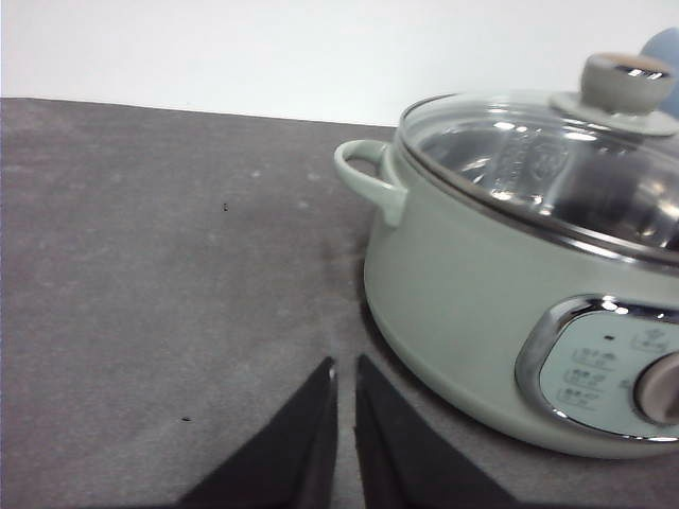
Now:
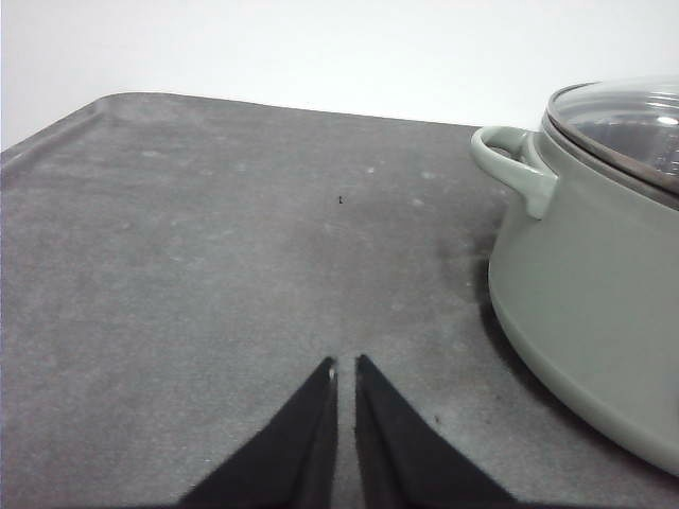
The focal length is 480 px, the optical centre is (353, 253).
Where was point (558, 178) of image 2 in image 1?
[407, 192]
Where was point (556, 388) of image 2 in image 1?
[421, 376]
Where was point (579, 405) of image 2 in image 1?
[440, 389]
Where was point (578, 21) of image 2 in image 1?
[443, 25]
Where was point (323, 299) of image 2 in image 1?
[208, 313]
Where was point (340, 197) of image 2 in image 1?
[224, 205]
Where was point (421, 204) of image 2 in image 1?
[306, 206]
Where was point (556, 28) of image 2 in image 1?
[424, 31]
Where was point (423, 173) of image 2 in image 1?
[308, 175]
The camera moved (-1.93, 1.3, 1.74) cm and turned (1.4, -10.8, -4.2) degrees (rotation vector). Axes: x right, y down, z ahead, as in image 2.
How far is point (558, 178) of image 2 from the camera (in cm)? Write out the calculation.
Match in image 1: (407, 192)
Lens distortion: small
Corrected for the turn = (407, 192) rotated by (-1.4, 10.8, 4.2) degrees = (506, 209)
Parallax in x = 506 - 558 = -52 px
Pixels from centre = 506 - 353 = 153 px
Depth = (focal length × move right - pixels from centre × move ahead) / parallax = (480 × (-1.93) - 153 × 1.74) / (-52) = (-926.4 - 266.22) / (-52) = -1192.62 / (-52) = 22.9 cm
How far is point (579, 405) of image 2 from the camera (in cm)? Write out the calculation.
Match in image 1: (440, 389)
Lens distortion: small
Corrected for the turn = (440, 389) rotated by (-1.4, 10.8, 4.2) degrees = (527, 419)
Parallax in x = 527 - 579 = -52 px
Pixels from centre = 527 - 353 = 174 px
Depth = (focal length × move right - pixels from centre × move ahead) / parallax = (480 × (-1.93) - 174 × 1.74) / (-52) = (-926.4 - 302.76) / (-52) = -1229.16 / (-52) = 23.6 cm
